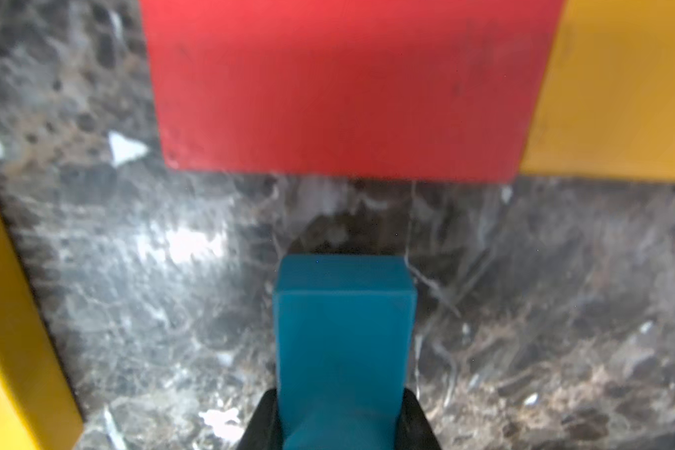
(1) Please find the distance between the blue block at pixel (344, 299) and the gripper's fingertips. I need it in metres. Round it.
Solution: 0.04 metres.
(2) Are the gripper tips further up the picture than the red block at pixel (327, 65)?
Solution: No.
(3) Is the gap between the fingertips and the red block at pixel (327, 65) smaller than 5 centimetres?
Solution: No.
